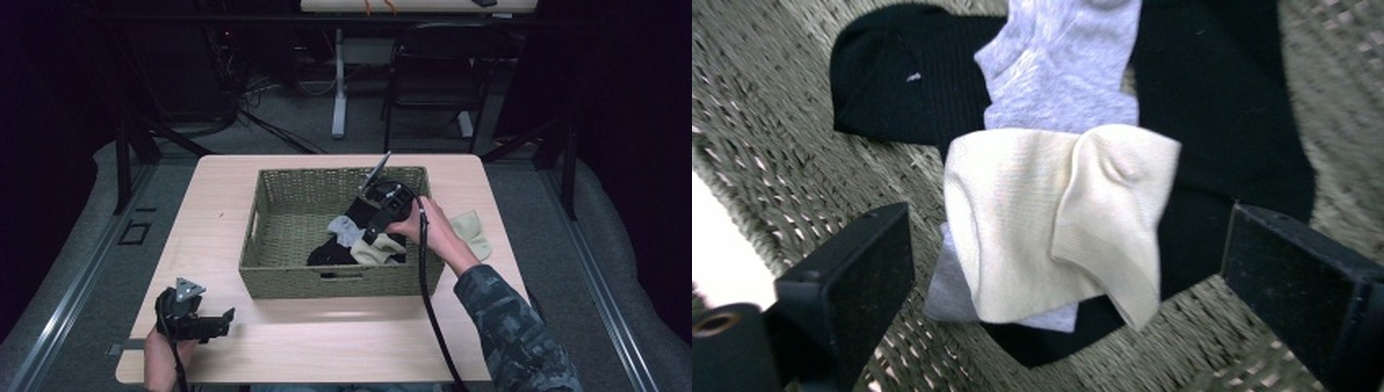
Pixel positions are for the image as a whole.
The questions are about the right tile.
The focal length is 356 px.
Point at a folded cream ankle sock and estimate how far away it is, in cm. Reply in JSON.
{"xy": [1052, 220], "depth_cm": 15.3}
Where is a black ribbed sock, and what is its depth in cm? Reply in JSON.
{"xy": [895, 78], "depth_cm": 18.4}
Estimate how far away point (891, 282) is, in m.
0.083
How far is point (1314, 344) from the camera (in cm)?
6.8
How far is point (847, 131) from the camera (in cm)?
18.4
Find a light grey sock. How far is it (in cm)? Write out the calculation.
Location: (1063, 69)
Opposite edges: (980, 66), (1126, 66)
Apparent size = 1126 - 980 = 146 px
Real size ≈ 7.3 cm
Depth = focal length * real size / apparent size = 356 * 7.3 / 146 = 17.8 cm
